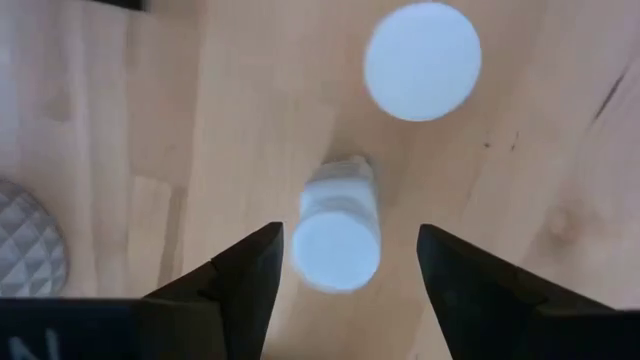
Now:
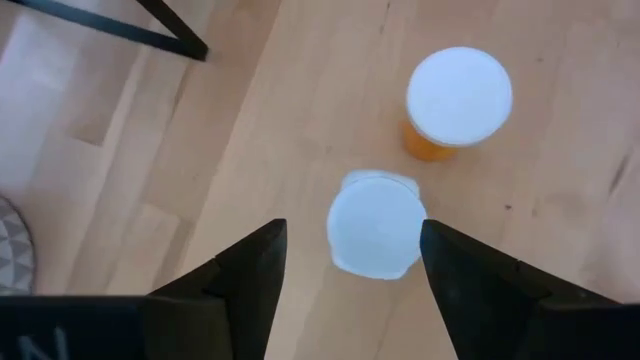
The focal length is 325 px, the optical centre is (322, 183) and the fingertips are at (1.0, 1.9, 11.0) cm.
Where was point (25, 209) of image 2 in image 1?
[30, 188]
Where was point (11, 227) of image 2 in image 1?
[25, 207]
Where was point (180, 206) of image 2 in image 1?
[168, 174]
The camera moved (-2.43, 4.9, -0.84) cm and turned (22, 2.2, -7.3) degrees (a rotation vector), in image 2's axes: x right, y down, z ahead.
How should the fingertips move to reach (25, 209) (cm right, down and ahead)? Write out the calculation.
In image 1: (30, 188)
Lens distortion: small
Without the rotation = (30, 188) rotated by (-22, -2.2, 7.3) degrees = (-19, 279)
Parallax in y = 279 - 209 = 70 px
Pixels from centre = 279 - 183 = 96 px
Depth = (focal length * move down - pixels from centre * move ahead) / parallax = (325 * 4.9 - 96 * (-0.84)) / 70 = (1592.5 - (-80.64)) / 70 = 1673.14 / 70 = 23.9 cm
Right of the camera ≈ -22.2 cm
Down from the camera ≈ 1.9 cm
Offset = (right, down, depth) - fingertips = (-22.2, 1.9, 23.9) - (1.0, 1.9, 11.0) = (-23.2, 0.0, 12.9) cm
Between the fingers? no
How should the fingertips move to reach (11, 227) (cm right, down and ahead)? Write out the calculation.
In image 1: (25, 207)
Lens distortion: small
Without the rotation = (25, 207) rotated by (-22, -2.2, 7.3) degrees = (-36, 300)
Parallax in y = 300 - 227 = 73 px
Pixels from centre = 300 - 183 = 117 px
Depth = (focal length * move down - pixels from centre * move ahead) / parallax = (325 * 4.9 - 117 * (-0.84)) / 73 = (1592.5 - (-98.28)) / 73 = 1690.78 / 73 = 23.2 cm
Right of the camera ≈ -22.5 cm
Down from the camera ≈ 3.2 cm
Offset = (right, down, depth) - fingertips = (-22.5, 3.2, 23.2) - (1.0, 1.9, 11.0) = (-23.5, 1.3, 12.2) cm
Between the fingers? no
